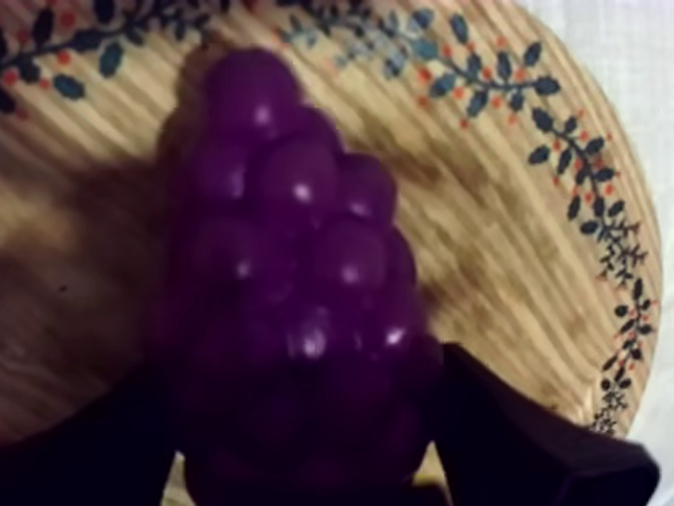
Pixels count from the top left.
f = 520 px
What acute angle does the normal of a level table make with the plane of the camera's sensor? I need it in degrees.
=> 63
